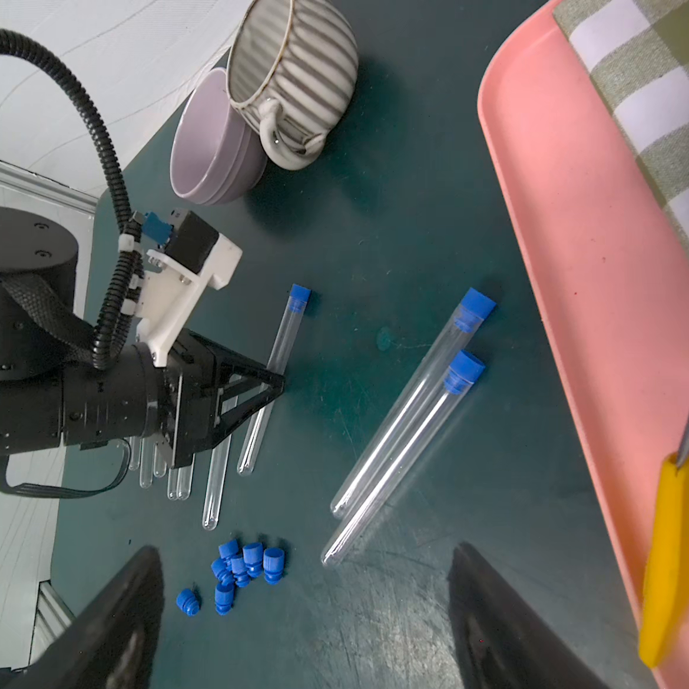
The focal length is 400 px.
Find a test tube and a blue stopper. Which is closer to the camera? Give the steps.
Test tube: at (475, 305), depth ≈ 21.9 cm
Blue stopper: at (188, 602), depth ≈ 37.1 cm
Depths: 21.9 < 37.1
Closer to the camera: test tube
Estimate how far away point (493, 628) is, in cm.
7.7
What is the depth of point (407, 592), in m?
0.231
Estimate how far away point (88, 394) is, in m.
0.233
